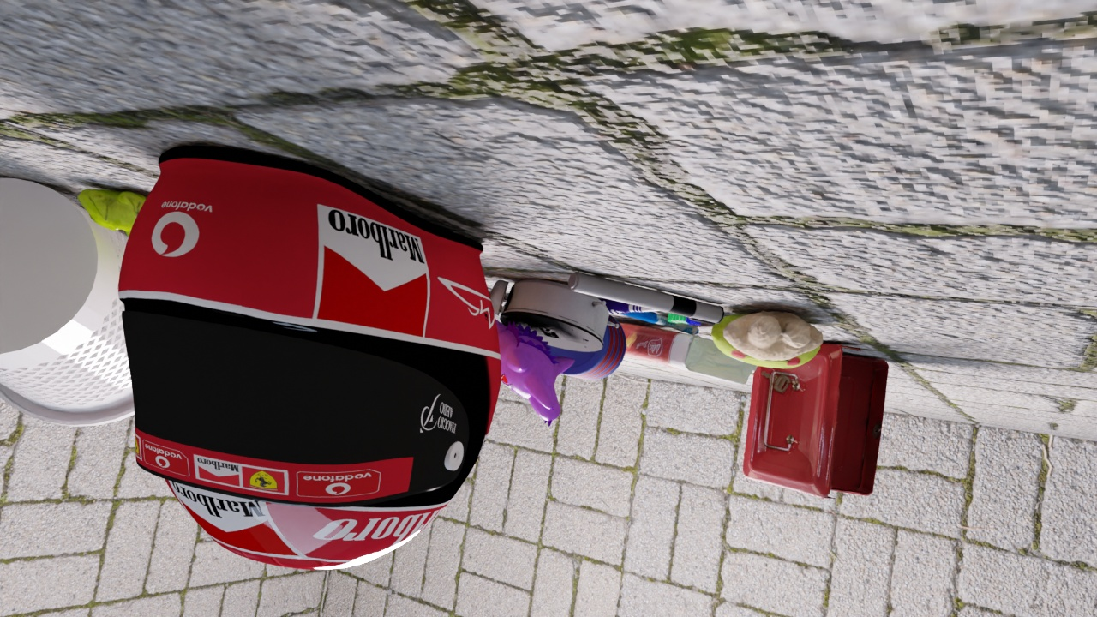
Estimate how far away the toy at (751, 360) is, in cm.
64.8
